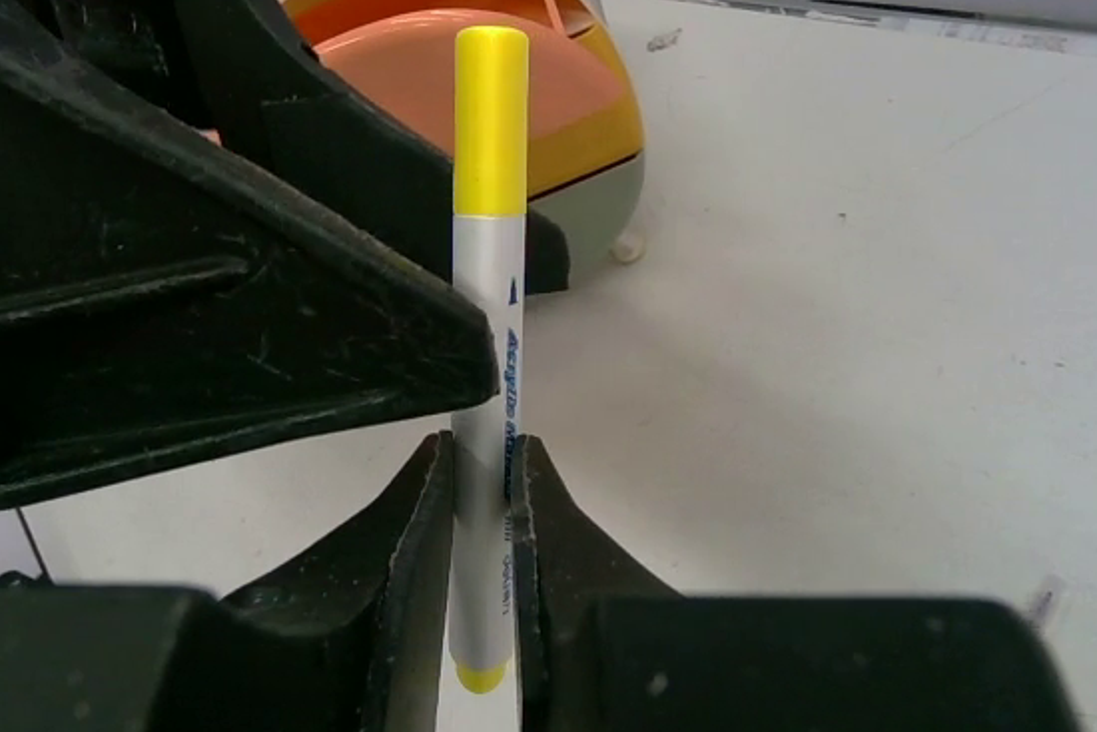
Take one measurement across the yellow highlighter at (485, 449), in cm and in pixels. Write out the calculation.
Physical size ≈ 12.3 cm
Opposite edges: (482, 693), (492, 27)
Size in pixels = √((492 - 482)² + (693 - 27)²) = 666 px
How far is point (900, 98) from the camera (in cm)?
51.6
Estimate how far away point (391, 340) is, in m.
0.105
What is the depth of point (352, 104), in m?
0.175
